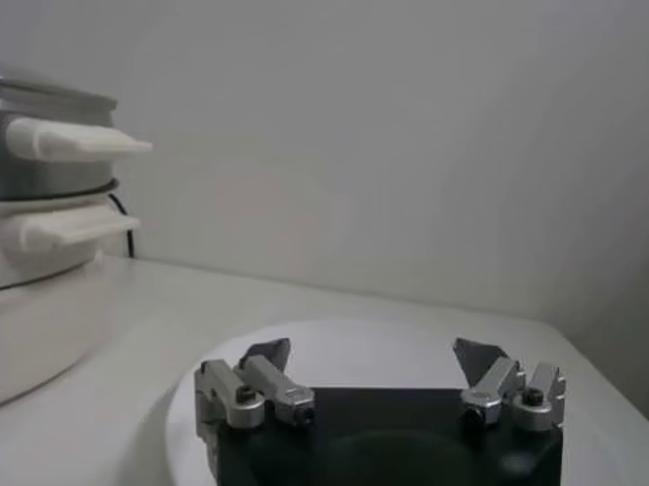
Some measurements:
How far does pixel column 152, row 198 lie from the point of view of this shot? Looks like 643 millimeters.
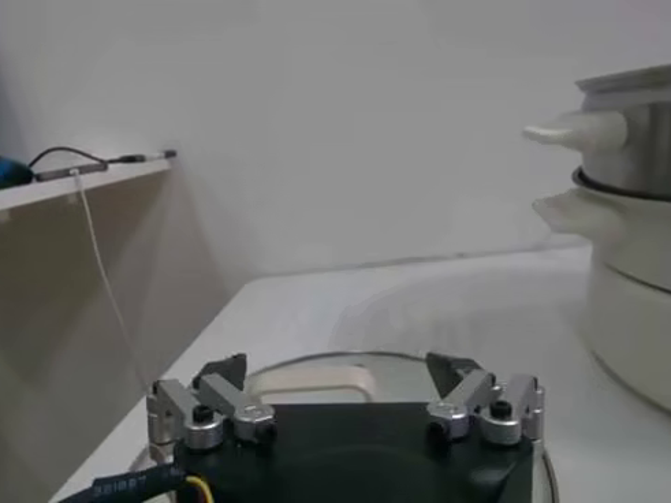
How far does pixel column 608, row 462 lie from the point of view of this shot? Looks like 272 millimeters.
